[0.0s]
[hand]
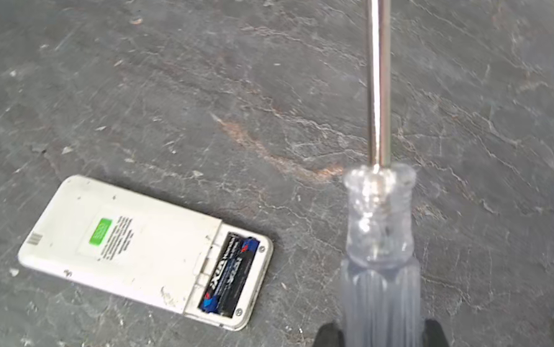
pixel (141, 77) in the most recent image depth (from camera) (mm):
358
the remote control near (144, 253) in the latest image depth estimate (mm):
293
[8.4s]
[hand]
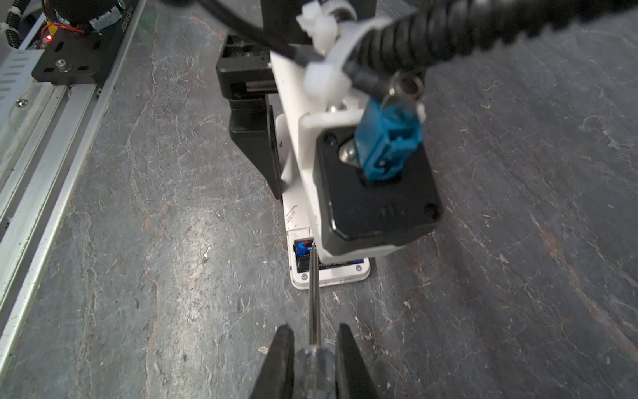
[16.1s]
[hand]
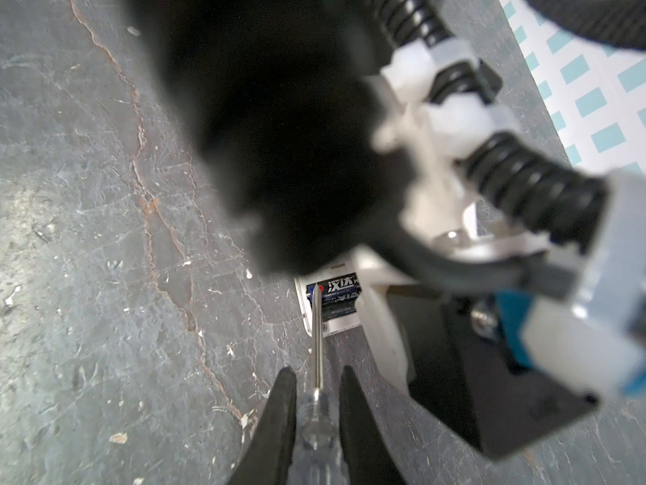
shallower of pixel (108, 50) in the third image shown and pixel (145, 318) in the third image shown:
pixel (145, 318) in the third image shown
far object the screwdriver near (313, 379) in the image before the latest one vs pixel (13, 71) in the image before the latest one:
pixel (13, 71) in the image before the latest one
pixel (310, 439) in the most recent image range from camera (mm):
69
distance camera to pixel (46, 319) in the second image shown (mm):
172
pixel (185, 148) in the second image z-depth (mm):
232
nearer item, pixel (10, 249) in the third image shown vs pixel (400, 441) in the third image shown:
pixel (10, 249) in the third image shown
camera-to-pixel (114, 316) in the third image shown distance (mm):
133
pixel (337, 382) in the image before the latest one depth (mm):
69
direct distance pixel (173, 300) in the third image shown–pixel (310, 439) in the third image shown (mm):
109
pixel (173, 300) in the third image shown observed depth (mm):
145
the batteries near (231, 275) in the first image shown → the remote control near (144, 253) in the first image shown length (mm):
54
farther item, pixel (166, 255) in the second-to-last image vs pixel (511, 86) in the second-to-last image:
pixel (511, 86) in the second-to-last image
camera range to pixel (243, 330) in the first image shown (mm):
290
